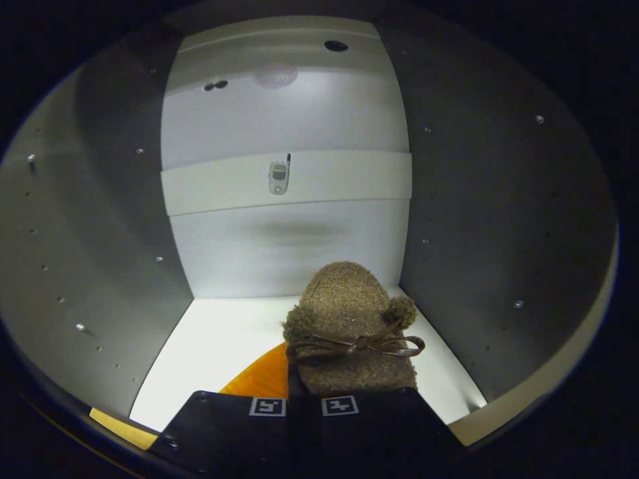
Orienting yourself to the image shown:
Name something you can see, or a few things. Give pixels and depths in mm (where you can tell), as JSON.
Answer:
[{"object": "flat white band", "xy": [340, 179]}, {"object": "shoe cabinet", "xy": [220, 332], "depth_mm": 234}, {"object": "small plastic gadget", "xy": [278, 177], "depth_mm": 261}]

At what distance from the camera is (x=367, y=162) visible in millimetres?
264

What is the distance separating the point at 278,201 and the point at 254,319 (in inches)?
7.23

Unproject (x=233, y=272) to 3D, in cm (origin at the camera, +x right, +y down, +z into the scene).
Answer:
(-12.9, 5.6, 30.5)

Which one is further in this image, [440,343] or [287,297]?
[287,297]

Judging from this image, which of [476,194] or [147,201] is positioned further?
[147,201]

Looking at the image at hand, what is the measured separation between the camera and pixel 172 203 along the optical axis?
0.828ft

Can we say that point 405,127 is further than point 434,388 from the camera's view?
Yes

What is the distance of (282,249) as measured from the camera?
299mm

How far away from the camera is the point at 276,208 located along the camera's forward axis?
276 millimetres

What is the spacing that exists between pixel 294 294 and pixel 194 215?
203 millimetres

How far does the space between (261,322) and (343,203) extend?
0.688ft

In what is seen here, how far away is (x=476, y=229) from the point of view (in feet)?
0.55

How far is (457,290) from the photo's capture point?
0.19m

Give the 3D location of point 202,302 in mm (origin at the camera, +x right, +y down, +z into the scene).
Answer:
(-191, 117, 305)

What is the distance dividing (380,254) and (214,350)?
271mm

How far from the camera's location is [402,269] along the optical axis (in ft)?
1.08

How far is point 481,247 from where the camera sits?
160 millimetres
